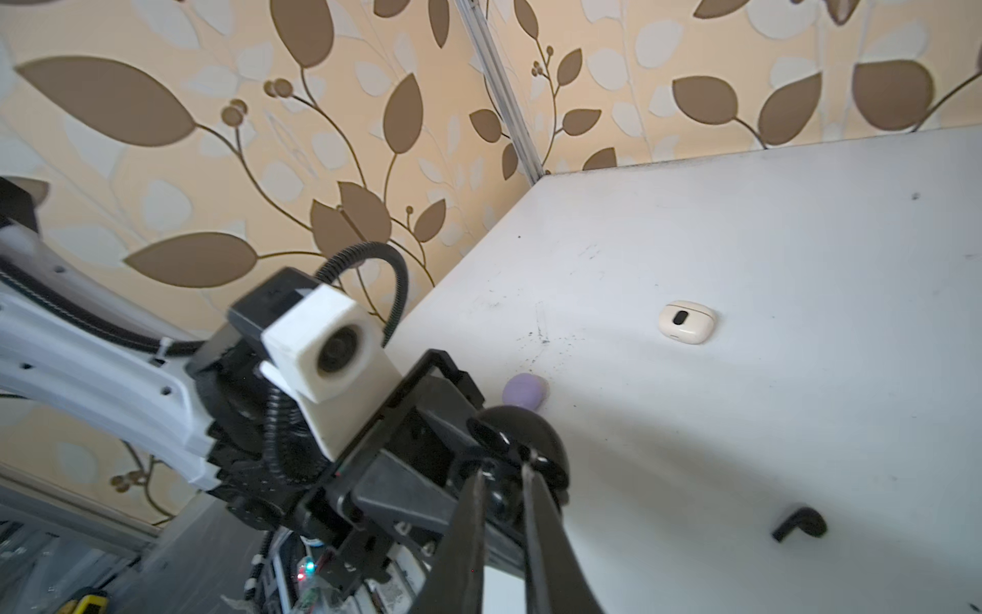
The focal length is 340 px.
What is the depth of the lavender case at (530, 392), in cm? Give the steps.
Actual size: about 5.1 cm
Edge pixels: (505, 386), (547, 396)
Size in pixels = sqrt((547 - 505)^2 + (396 - 386)^2) = 43 px
Distance from the camera = focal length * actual size / size in pixels = 340 * 5.1 / 43 = 40.3 cm
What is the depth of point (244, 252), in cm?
56.9
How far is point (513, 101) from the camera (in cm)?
84.6
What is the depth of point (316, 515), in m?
0.156
